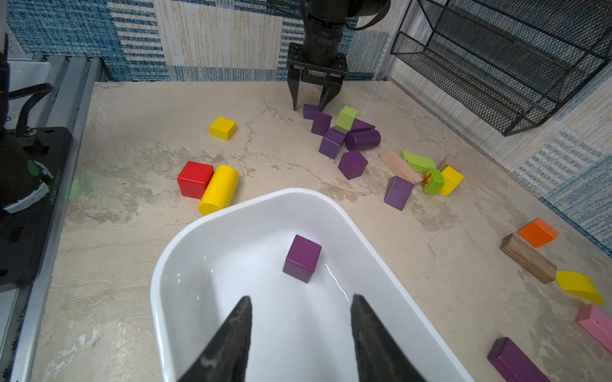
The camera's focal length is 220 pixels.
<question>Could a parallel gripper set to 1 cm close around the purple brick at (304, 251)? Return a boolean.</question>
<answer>False</answer>
